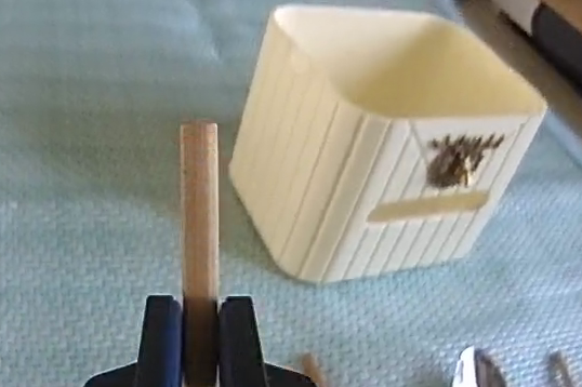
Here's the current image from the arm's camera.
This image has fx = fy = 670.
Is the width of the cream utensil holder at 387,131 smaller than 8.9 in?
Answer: Yes
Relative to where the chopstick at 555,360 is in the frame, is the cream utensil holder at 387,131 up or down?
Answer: up
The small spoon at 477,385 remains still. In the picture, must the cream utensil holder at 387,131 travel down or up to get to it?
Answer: down
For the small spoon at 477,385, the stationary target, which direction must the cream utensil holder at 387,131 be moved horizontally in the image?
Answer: right
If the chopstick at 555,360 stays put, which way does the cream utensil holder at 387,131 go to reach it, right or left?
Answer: right
